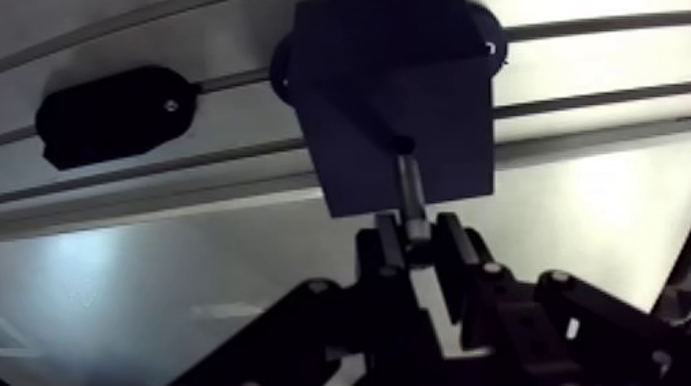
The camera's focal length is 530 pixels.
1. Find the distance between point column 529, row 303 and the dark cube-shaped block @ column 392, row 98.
approx. 0.101 m
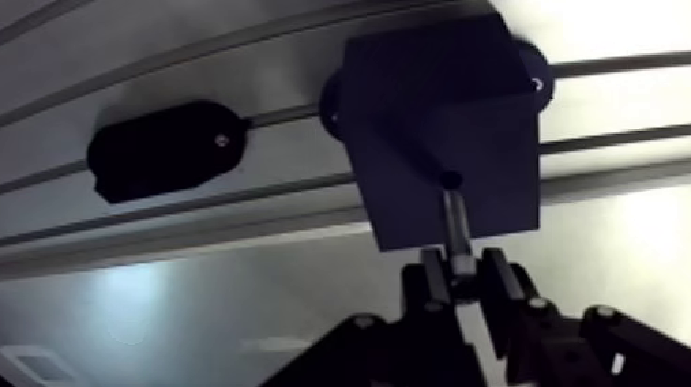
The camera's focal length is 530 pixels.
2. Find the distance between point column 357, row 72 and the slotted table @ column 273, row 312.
approx. 0.230 m
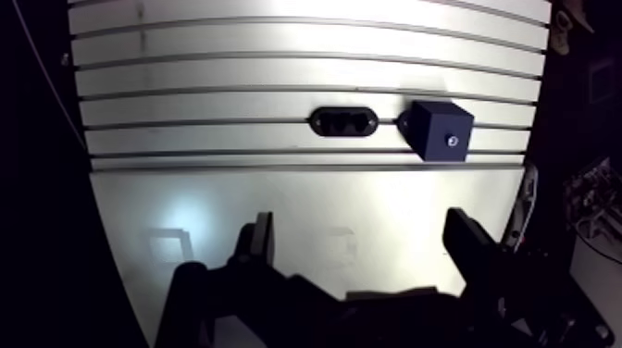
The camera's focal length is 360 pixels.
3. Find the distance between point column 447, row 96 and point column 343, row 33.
approx. 0.201 m
